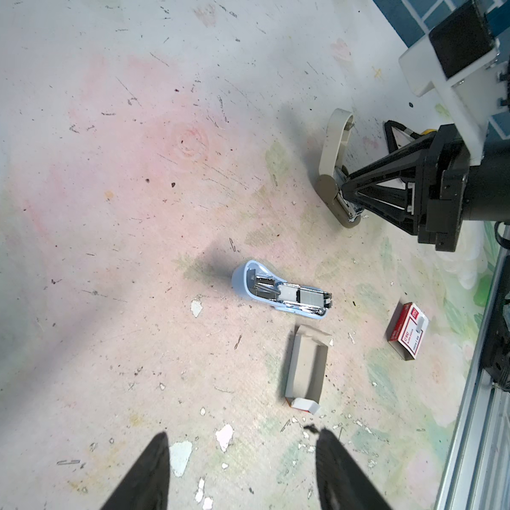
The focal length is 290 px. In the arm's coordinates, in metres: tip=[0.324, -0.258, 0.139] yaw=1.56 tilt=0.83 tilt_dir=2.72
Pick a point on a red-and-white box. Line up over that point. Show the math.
Red-and-white box: at (412, 323)
Where the gripper would land: (167, 402)
Offset right in the image ≈ 0.255 m
Offset up in the image ≈ 0.063 m
Image right, in the arm's axes = (cos(yaw), sin(yaw)) = (cos(1.56), sin(1.56)) = (0.011, 1.000)
Image up, in the arm's axes = (-sin(yaw), cos(yaw)) = (-1.000, 0.011)
Move = offset right · image right + offset up · image up = 0.255 · (0.011, 1.000) + 0.063 · (-1.000, 0.011) = (-0.060, 0.256) m
Goal = tip + move = (0.324, -0.258) + (-0.060, 0.256) = (0.264, -0.002) m
Length of the move = √((-0.060)² + 0.256²) = 0.263 m
Already lined up (within 0.02 m)? 0.263 ≥ 0.02, so no
